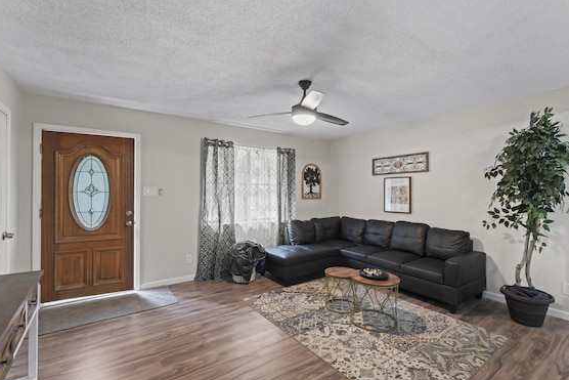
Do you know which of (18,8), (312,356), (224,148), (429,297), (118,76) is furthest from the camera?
(224,148)

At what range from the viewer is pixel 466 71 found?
2.54 meters

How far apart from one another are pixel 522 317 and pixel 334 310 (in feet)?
6.38

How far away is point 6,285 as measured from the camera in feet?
5.74

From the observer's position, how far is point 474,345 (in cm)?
242

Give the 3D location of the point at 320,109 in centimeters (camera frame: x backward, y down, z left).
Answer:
(-376, -112, -51)

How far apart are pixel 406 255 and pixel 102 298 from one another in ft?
13.5

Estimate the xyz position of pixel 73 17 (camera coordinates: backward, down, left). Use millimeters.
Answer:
(-1883, -1150, 1404)

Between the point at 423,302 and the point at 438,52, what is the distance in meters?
2.85

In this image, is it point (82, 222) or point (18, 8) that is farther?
point (82, 222)

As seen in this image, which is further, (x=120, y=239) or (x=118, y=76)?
(x=120, y=239)

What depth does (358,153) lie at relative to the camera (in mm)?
5369

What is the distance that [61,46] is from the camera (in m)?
2.27

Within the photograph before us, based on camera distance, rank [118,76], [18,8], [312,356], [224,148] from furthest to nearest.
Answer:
1. [224,148]
2. [118,76]
3. [312,356]
4. [18,8]

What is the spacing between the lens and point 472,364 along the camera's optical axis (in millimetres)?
2170

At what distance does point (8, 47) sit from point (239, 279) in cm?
348

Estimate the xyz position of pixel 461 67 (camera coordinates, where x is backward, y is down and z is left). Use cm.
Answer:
(-246, -115, -165)

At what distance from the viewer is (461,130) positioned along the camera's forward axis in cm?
376

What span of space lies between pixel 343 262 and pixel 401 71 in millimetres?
3045

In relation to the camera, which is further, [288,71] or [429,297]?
[429,297]

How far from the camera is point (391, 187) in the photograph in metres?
4.72

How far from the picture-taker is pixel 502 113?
3335mm

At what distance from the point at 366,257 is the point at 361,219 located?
1242mm
